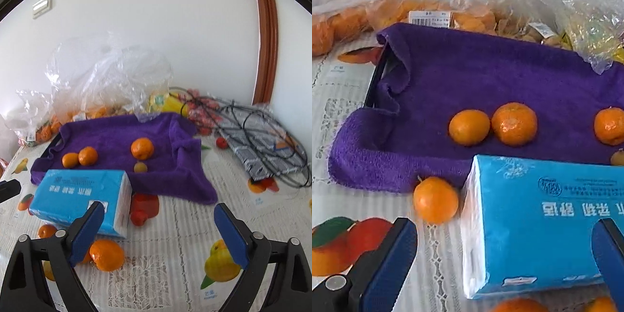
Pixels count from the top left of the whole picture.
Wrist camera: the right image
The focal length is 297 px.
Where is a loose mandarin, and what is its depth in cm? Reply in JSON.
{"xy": [436, 199], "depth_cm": 20.0}
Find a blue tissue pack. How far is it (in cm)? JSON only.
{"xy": [569, 226], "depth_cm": 17.3}
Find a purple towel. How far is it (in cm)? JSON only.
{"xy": [501, 81], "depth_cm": 34.9}
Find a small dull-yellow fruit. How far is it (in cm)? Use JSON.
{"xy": [622, 158], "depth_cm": 29.0}
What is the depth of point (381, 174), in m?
0.202
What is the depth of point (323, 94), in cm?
26.3
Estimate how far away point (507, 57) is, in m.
0.372
